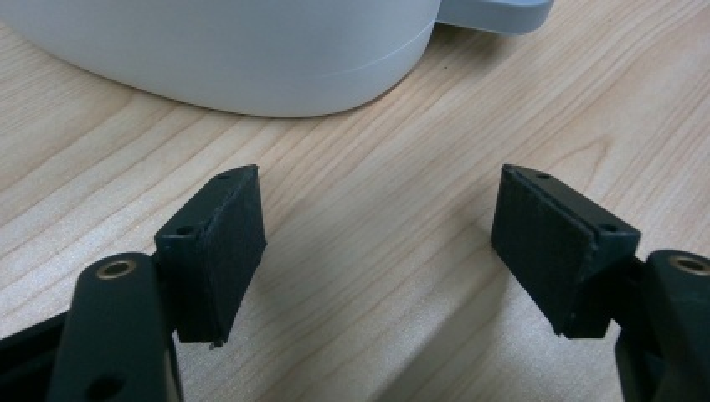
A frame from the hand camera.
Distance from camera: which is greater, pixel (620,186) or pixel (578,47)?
pixel (578,47)
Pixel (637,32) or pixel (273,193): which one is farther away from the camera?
pixel (637,32)
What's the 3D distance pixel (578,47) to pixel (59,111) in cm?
19.0
